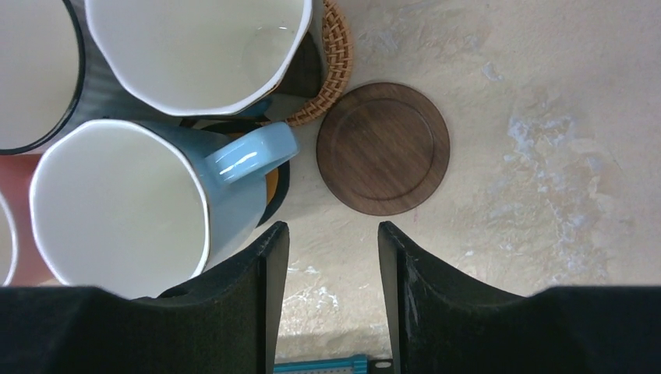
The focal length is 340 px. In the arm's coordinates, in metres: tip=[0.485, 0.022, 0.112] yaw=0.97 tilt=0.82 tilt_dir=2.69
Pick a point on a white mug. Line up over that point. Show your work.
White mug: at (147, 190)
Spot straight below the gripper: (354, 203)
Gap right in the picture ≈ -0.106 m
Gap up in the picture ≈ 0.013 m
Picture right, in the arm's axes = (cos(yaw), sin(yaw)) = (cos(0.97), sin(0.97)) = (0.565, 0.825)
Picture up, in the arm's axes = (-sin(yaw), cos(yaw)) = (-0.825, 0.565)
Move = gap right · picture right + gap up · picture up = -0.106 · (0.565, 0.825) + 0.013 · (-0.825, 0.565) = (-0.071, -0.080) m
Goal = tip + move = (0.485, 0.022) + (-0.071, -0.080) = (0.414, -0.058) m
Length of the move = √((-0.071)² + (-0.080)²) = 0.107 m
Lined up before moving (within 0.02 m)? 0.107 ≥ 0.02, so no
